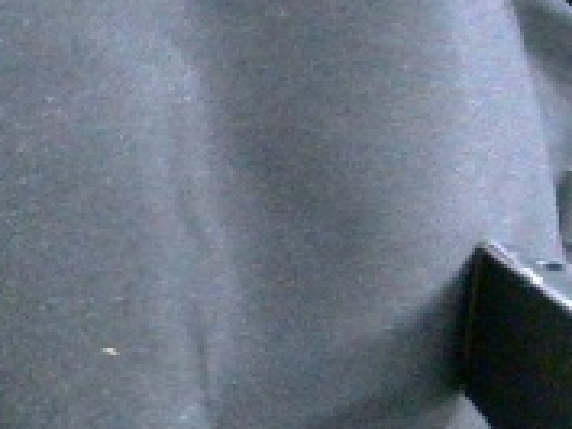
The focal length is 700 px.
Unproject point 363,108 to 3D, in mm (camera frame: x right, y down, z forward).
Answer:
(10, -14, 95)

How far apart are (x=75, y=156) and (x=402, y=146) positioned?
1.77 inches

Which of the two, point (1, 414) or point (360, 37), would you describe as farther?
point (360, 37)

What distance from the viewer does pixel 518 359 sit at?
92mm

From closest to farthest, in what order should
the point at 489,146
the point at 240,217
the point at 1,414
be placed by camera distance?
the point at 1,414 < the point at 240,217 < the point at 489,146

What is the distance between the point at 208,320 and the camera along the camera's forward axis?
0.083 m

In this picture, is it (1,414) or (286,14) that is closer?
(1,414)

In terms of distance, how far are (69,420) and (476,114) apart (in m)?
0.073

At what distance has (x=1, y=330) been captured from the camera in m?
0.066

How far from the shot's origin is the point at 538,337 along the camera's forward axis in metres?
0.088

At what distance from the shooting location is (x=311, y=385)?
9.0 centimetres

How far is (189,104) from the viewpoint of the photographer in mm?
85

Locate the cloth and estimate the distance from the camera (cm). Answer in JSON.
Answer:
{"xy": [153, 182], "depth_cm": 7.7}

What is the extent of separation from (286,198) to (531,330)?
0.035 m

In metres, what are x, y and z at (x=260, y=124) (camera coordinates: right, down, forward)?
(-0.003, -0.012, 0.090)

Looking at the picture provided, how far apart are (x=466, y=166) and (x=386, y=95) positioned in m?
0.017

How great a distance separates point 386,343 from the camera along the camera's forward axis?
9.5 centimetres

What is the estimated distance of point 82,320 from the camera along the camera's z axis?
70 millimetres
